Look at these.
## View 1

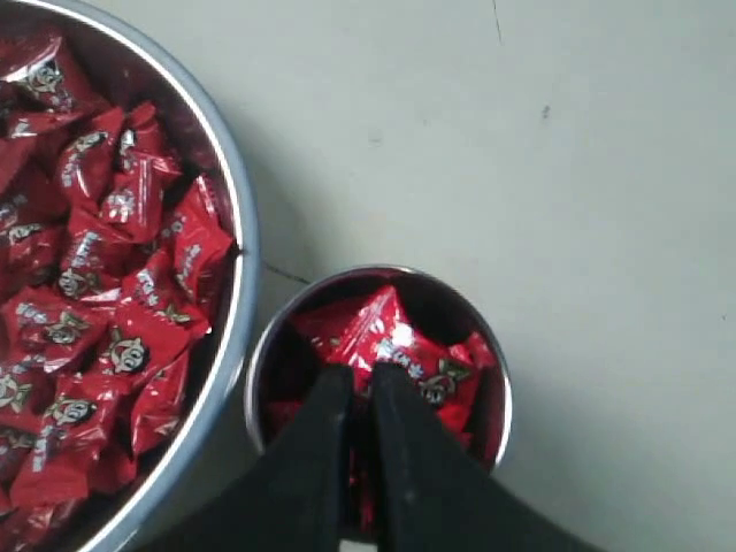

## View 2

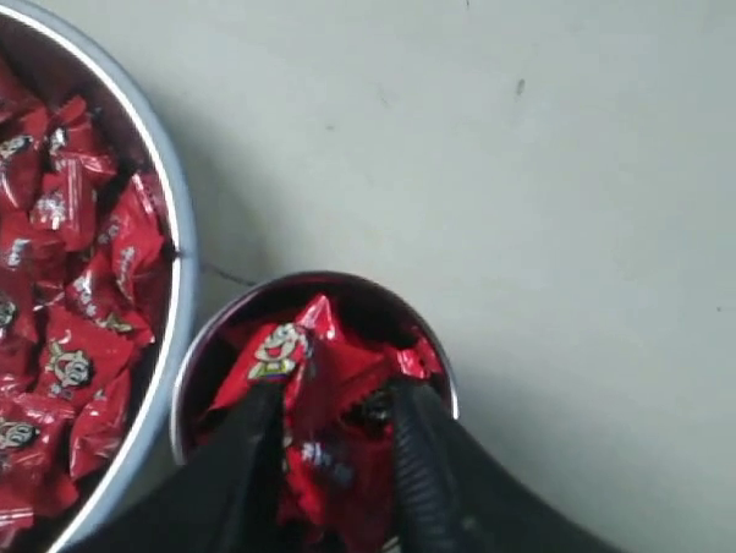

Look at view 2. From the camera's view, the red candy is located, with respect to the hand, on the left.
